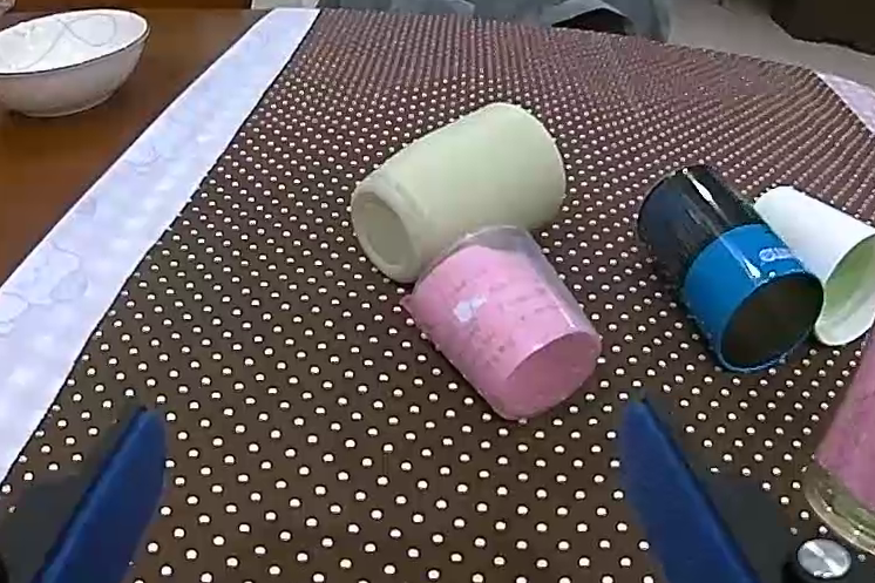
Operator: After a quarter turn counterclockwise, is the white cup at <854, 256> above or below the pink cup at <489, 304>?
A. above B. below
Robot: A
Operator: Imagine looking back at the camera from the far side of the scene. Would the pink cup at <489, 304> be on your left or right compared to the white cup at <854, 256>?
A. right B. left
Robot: A
